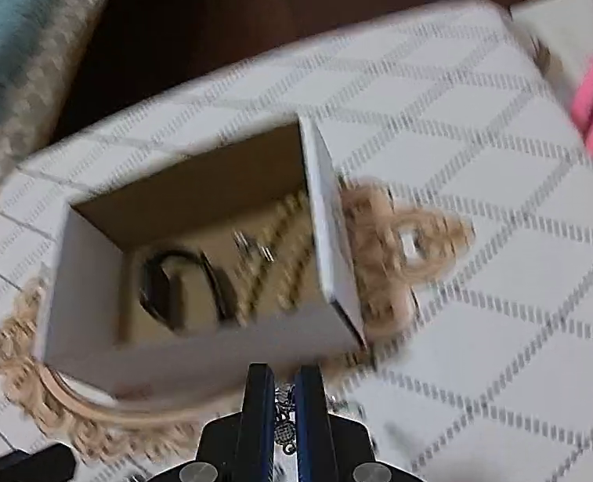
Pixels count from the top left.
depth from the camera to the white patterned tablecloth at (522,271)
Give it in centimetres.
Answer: 25.3 cm
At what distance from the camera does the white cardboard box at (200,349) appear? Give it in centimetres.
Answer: 23.9 cm
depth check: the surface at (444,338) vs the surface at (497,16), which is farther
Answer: the surface at (497,16)
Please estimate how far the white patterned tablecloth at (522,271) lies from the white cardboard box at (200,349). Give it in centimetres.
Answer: 18.1 cm
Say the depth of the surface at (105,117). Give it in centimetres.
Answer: 131.6 cm
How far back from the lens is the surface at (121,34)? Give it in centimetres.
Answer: 160.2 cm
